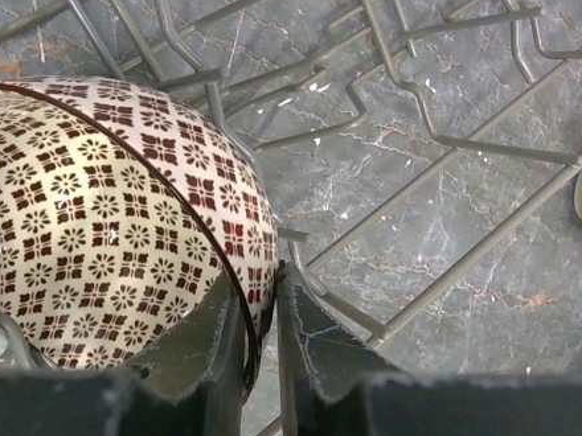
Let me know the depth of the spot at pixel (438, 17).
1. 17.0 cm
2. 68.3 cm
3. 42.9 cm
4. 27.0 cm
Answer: 4
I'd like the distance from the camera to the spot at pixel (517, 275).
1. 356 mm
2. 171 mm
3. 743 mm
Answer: 1
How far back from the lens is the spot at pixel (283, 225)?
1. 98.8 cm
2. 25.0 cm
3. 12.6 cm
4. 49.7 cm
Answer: 2
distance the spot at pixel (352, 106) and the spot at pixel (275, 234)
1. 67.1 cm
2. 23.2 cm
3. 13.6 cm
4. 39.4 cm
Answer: 3
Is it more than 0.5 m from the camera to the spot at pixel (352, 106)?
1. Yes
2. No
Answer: 2
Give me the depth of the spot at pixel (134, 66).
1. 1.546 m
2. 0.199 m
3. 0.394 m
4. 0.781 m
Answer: 2
